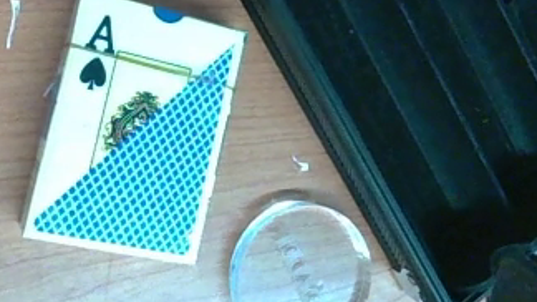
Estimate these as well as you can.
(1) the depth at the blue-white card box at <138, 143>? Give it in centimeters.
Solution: 23.4 cm.
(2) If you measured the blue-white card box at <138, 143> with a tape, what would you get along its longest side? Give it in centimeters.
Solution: 8.9 cm.
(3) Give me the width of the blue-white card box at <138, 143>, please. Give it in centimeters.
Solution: 6.3 cm.
